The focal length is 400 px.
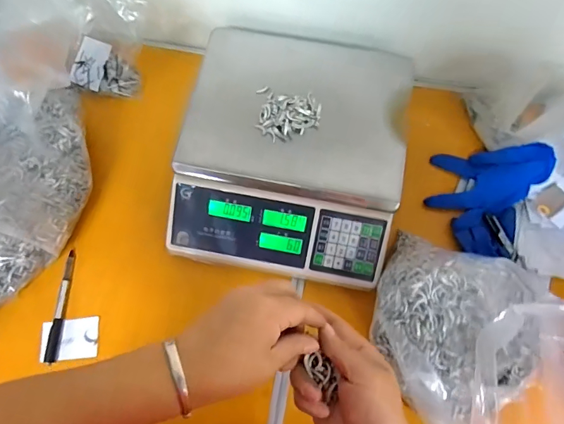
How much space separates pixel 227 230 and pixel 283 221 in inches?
3.02

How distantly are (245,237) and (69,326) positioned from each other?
0.877ft

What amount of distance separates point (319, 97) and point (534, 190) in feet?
1.119

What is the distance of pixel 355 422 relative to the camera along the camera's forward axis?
0.296 meters

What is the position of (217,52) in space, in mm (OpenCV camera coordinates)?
(-88, -216, 551)

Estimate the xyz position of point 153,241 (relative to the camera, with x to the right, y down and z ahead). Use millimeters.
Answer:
(-191, 44, 601)

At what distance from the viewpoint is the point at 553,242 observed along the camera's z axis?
1.881 ft

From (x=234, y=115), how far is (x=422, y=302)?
1.044ft

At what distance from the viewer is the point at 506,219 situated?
0.593m

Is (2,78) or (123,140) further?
(123,140)

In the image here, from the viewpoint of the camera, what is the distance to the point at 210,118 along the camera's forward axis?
20.26 inches

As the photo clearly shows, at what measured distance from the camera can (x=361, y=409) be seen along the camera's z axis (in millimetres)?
294

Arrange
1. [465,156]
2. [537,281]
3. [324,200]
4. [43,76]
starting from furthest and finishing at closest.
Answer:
[465,156], [537,281], [324,200], [43,76]

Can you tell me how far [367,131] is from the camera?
0.531 m

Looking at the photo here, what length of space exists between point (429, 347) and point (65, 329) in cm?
46.5

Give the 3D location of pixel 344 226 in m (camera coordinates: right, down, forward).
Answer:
(0.081, 0.018, 0.522)

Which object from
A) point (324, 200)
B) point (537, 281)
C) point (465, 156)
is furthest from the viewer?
point (465, 156)

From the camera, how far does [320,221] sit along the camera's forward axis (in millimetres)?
524

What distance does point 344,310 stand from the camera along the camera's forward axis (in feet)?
1.795

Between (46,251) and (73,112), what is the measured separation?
7.87 inches

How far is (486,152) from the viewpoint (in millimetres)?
622

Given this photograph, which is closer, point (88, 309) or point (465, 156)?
point (88, 309)

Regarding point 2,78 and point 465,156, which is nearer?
point 2,78
